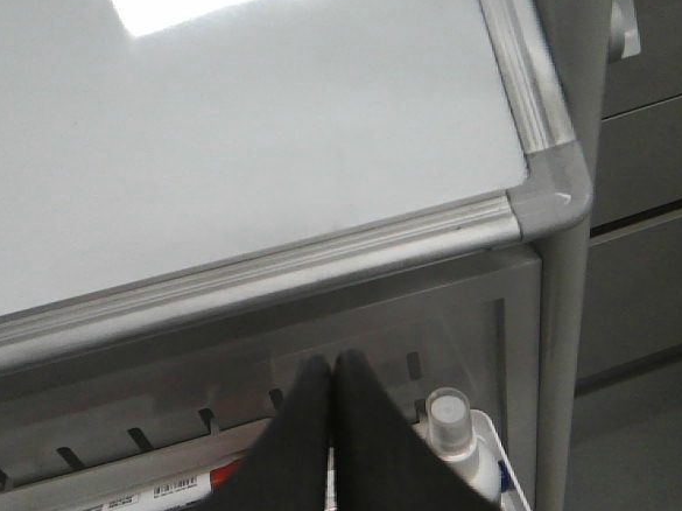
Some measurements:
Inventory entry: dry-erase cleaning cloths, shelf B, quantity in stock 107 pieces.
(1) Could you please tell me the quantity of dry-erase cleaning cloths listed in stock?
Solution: 107 pieces
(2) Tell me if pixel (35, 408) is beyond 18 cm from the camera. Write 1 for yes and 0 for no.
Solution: 1
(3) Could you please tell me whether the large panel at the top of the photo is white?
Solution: Yes, the large panel is white.
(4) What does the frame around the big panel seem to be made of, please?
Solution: The frame seems to be made mostly of metal, possibly aluminium.
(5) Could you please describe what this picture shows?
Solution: A whiteboard-like panel with a metallic frame sits above a grey slotted ledge holding a white bottle-like object and a white and red item, with a dark gripper at the bottom of the view.
